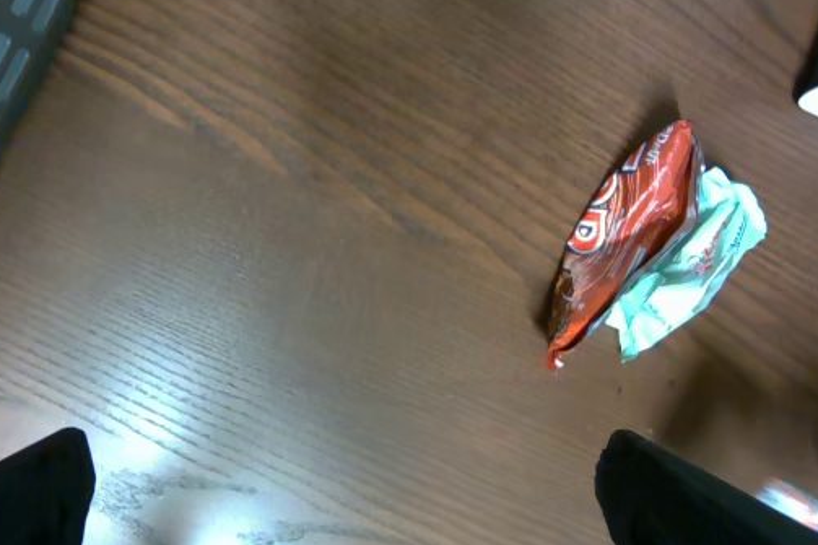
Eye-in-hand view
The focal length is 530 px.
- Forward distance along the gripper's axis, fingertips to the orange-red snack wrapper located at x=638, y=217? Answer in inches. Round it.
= 9
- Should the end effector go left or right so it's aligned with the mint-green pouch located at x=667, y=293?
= right
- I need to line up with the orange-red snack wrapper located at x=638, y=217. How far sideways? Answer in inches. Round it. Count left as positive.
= -7
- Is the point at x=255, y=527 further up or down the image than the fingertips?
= Down.
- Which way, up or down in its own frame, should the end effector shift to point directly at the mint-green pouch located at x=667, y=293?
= down
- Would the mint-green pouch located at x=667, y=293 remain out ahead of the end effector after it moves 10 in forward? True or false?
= False.
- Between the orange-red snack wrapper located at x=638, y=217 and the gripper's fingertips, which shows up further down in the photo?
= The gripper's fingertips.
